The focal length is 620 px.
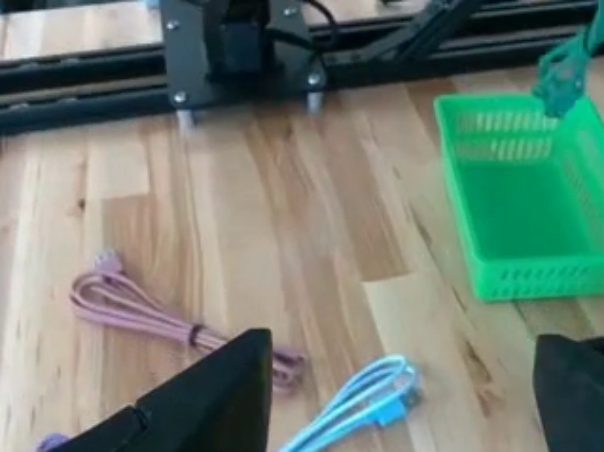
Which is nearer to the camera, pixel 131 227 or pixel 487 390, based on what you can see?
pixel 487 390

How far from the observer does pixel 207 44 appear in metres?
0.519

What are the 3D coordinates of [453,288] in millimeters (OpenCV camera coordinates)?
(101, 42, 401)

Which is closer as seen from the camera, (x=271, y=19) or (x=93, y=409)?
(x=93, y=409)

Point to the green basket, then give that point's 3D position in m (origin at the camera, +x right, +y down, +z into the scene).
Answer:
(548, 203), at (0.183, -0.017, 0.443)

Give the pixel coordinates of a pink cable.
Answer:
(163,318)

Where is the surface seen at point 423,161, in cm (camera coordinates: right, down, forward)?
(9.8, -5.1, 48.9)

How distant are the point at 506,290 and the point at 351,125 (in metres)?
0.211

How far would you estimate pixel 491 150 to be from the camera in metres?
0.477

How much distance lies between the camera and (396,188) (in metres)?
0.469

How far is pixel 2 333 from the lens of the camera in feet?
1.300

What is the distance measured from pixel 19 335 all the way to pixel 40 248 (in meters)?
0.073

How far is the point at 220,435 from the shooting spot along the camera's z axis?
0.075 metres

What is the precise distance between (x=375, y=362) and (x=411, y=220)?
128mm

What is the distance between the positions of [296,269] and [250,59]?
191 millimetres

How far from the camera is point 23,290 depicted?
420mm

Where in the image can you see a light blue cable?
(353,405)

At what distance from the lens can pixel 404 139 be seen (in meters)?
0.511

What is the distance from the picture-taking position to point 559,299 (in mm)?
388

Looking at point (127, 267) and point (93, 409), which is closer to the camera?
point (93, 409)
